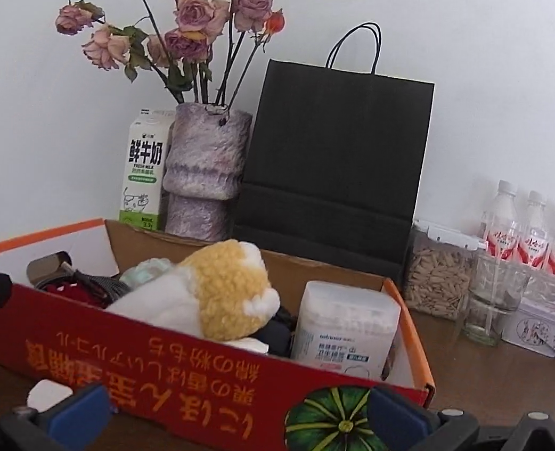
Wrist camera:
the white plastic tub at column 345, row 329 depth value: 25 cm
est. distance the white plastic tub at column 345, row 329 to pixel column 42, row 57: 97 cm
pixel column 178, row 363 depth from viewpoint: 19 cm
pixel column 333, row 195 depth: 56 cm
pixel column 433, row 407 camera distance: 29 cm
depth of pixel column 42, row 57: 80 cm
